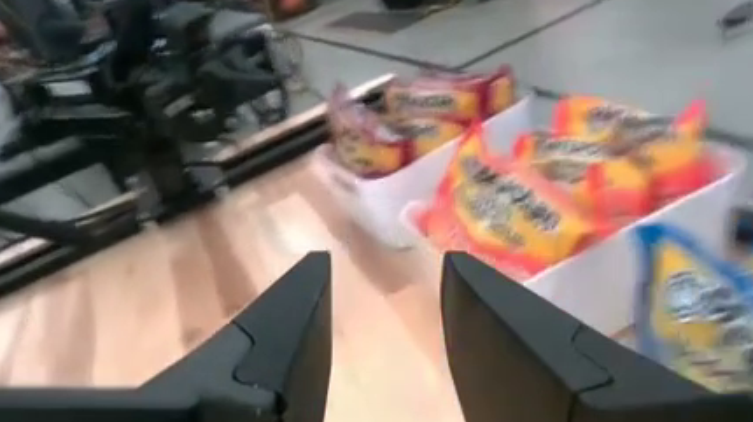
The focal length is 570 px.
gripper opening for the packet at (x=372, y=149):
5.6 cm
